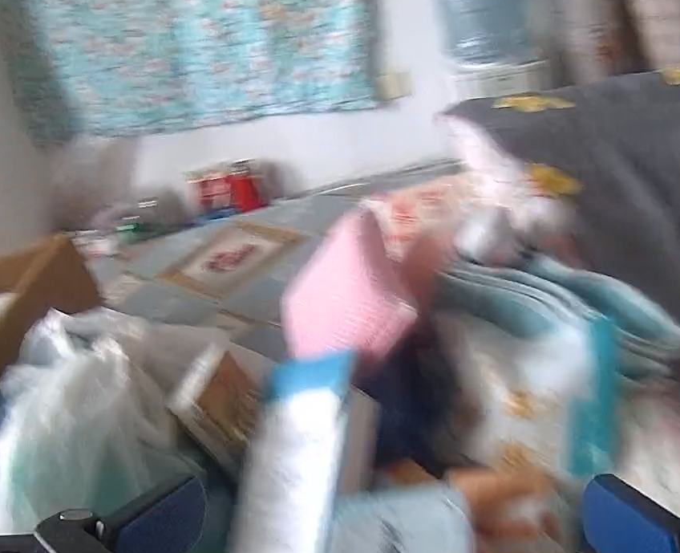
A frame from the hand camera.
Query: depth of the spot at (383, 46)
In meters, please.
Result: around 1.790 metres
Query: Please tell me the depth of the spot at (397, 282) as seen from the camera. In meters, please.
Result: around 0.320 metres
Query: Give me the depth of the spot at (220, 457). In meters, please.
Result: around 0.312 metres
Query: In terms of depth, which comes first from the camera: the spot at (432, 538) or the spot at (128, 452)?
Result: the spot at (432, 538)
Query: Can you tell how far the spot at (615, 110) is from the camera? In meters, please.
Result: around 0.644 metres
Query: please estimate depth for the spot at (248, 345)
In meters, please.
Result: around 0.520 metres
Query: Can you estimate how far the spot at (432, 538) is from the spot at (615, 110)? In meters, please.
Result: around 0.591 metres
